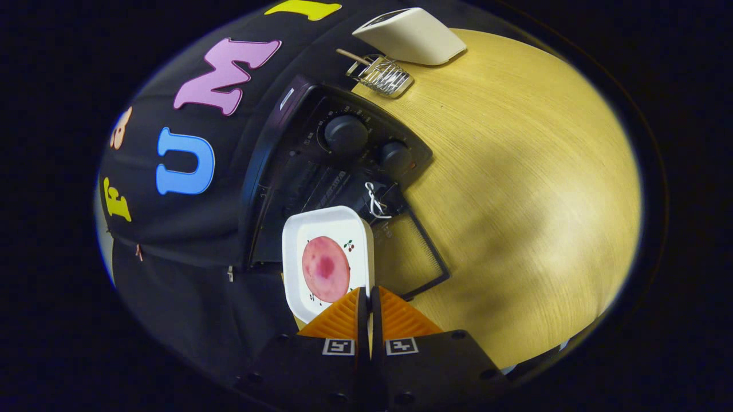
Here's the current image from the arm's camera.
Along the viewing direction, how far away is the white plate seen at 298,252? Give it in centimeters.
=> About 21.5 centimeters.
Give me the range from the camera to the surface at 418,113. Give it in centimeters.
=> Looks like 23.3 centimeters.
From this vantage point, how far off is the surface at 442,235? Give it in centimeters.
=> Around 18.5 centimeters.
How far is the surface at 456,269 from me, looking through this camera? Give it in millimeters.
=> I'd estimate 165 millimeters.
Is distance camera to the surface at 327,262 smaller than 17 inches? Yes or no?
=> Yes
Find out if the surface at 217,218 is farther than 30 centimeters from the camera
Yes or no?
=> Yes
